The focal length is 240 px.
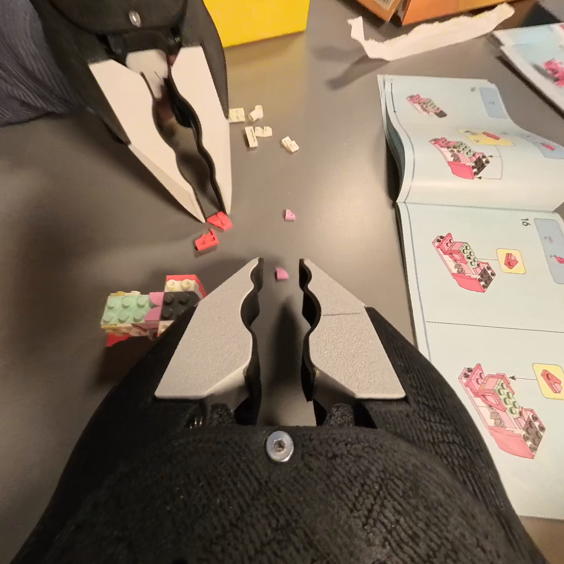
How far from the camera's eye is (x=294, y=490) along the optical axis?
0.144 ft

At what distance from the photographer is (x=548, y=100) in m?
0.256

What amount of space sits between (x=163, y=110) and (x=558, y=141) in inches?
14.39

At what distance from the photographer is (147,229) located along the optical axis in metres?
0.188

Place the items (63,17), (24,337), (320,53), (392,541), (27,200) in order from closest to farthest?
1. (392,541)
2. (63,17)
3. (24,337)
4. (27,200)
5. (320,53)

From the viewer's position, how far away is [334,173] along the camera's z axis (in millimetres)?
213

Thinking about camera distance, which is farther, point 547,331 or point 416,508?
point 547,331

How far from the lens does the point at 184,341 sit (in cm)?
8.0

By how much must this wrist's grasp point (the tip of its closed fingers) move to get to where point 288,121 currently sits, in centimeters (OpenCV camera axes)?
(0.7, -15.1, 8.9)

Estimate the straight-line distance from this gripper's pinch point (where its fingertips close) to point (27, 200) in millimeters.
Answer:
226

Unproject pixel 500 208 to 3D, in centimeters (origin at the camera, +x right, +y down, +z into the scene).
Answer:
(18.0, -6.1, 19.5)

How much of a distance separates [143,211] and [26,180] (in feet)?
0.378

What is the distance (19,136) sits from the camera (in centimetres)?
23.2

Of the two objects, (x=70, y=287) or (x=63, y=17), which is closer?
(x=63, y=17)

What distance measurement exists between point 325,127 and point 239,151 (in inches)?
3.57

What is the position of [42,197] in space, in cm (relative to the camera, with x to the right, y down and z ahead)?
(-20.3, -7.2, 20.1)

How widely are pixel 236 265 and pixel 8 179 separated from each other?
224 millimetres

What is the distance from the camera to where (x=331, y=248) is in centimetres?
18.2

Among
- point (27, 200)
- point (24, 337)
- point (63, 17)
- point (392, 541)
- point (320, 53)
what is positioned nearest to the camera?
point (392, 541)

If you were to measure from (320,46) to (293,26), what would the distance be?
4.6cm

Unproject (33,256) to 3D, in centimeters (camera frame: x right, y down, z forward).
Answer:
(-18.7, -1.9, 17.8)

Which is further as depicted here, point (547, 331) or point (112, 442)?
point (547, 331)

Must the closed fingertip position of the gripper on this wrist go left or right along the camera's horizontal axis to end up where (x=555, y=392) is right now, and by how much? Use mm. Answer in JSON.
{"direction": "right", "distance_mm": 162}

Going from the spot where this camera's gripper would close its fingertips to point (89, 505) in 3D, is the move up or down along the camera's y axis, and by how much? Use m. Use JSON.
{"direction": "down", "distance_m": 0.054}

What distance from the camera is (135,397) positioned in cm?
6.4

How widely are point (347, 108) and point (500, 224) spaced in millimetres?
184

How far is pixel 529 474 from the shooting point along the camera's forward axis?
0.124 metres
